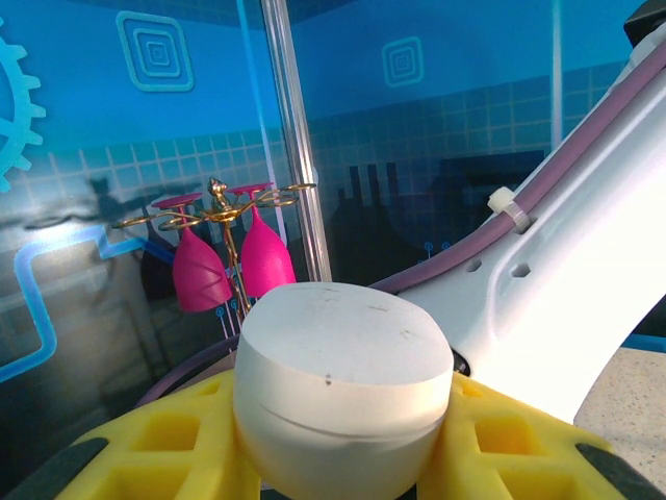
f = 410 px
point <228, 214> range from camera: 505 mm
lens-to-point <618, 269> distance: 130 mm
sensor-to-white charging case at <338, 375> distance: 62 mm
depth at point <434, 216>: 776 mm
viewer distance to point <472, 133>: 691 mm
